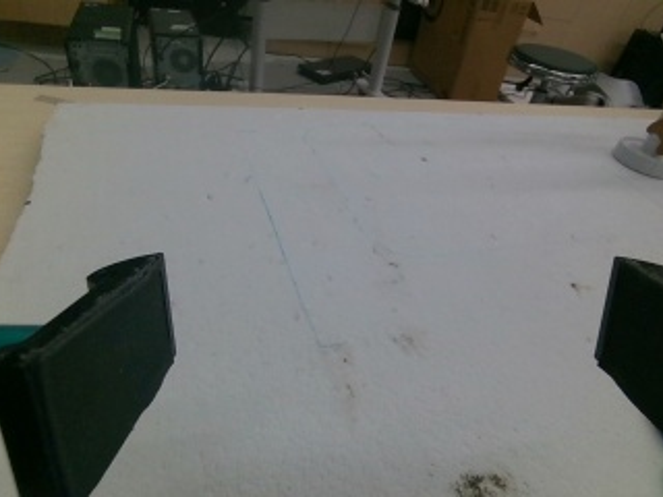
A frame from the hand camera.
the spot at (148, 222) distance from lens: 249 mm
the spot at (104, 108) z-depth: 341 mm
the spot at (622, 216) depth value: 350 mm
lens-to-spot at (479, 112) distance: 476 mm
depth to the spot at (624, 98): 2057 mm
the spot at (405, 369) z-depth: 201 mm
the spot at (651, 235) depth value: 334 mm
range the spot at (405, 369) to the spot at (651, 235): 256 mm
